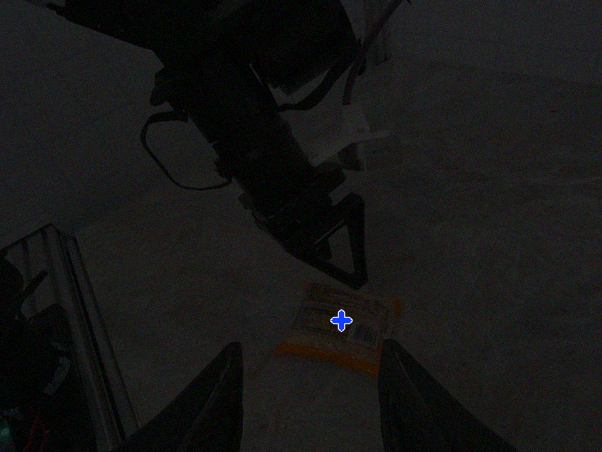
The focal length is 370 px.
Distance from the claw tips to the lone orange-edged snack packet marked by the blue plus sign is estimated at 220 mm.
